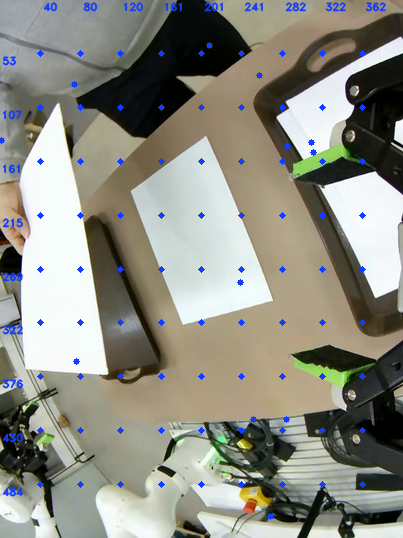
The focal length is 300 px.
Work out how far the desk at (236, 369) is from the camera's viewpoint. Roughly 21.9 inches
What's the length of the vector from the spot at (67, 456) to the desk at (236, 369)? Roughly 173.7 inches
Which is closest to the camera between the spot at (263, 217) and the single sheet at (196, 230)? The spot at (263, 217)
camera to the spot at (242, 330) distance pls Roughly 20.9 inches
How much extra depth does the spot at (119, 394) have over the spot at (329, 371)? Roughly 28.2 inches
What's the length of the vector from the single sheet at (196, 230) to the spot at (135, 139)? Roughly 56.9 inches
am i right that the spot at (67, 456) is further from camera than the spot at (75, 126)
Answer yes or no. Yes
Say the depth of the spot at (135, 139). Roughly 67.5 inches
